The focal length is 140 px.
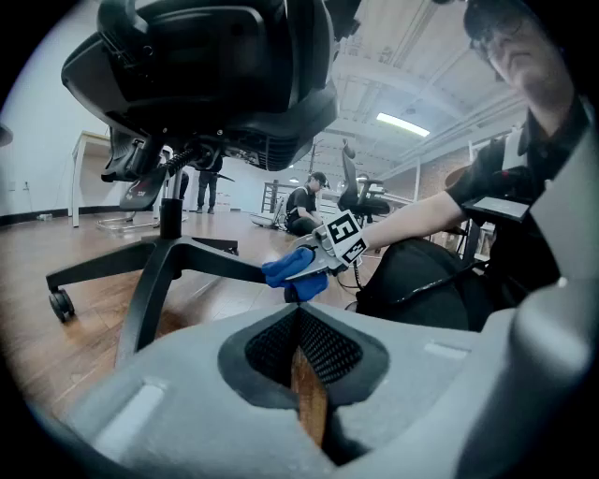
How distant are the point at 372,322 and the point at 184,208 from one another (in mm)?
3429

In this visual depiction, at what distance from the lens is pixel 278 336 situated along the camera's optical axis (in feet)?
0.262

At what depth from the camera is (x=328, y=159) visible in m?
4.031

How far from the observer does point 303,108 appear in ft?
0.533

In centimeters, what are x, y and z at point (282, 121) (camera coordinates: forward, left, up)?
(16.4, 2.4, 16.2)

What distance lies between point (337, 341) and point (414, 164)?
4.397 metres

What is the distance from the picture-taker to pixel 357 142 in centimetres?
336.5

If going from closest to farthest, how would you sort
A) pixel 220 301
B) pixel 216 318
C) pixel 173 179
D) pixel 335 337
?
1. pixel 335 337
2. pixel 173 179
3. pixel 216 318
4. pixel 220 301

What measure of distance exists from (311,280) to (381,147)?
14.714ft

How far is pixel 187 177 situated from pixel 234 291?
1.311 meters

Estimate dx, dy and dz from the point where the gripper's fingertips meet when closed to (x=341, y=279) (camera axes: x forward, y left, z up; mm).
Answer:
(468, -172, -131)

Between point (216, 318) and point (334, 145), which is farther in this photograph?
point (334, 145)

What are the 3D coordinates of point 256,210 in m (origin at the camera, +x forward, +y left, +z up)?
(3.781, 1.172, 0.709)

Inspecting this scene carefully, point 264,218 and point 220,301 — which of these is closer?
point 220,301

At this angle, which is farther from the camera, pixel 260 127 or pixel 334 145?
pixel 334 145

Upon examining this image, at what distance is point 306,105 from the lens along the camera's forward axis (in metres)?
0.160

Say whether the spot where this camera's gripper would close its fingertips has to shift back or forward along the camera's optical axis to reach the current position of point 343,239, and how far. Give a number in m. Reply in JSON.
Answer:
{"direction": "forward", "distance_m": 0.143}

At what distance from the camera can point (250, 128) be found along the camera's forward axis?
163mm

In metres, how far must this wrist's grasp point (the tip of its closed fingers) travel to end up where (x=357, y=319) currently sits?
0.044

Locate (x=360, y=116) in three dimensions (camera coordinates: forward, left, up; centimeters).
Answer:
(247.5, -140.0, 273.6)

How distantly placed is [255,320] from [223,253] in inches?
10.07

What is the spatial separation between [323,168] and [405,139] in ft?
8.039

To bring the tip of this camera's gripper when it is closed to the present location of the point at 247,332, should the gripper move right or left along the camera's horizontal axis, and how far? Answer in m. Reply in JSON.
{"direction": "left", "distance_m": 0.035}

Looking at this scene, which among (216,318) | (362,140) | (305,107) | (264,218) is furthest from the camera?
(362,140)

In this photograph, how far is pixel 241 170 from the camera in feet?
11.548

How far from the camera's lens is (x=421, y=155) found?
252.8 cm

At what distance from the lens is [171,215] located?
0.234m
